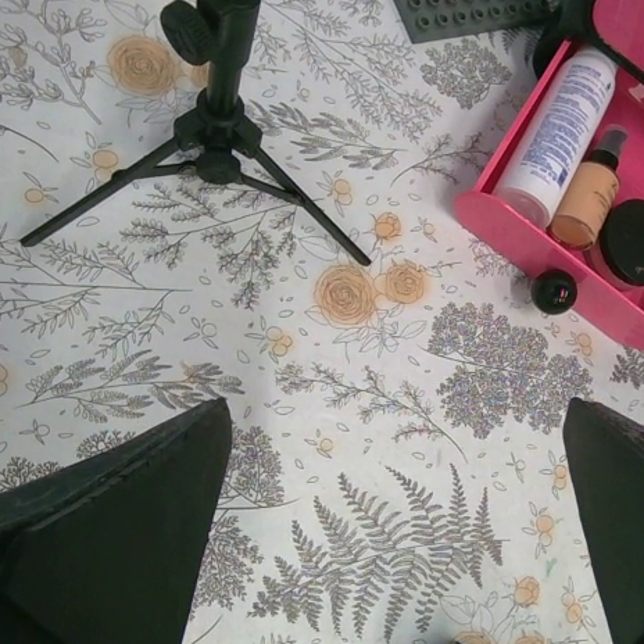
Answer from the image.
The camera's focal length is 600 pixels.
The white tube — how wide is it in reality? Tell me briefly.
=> Around 42mm, I'd say.
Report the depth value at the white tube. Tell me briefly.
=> That's 394mm.
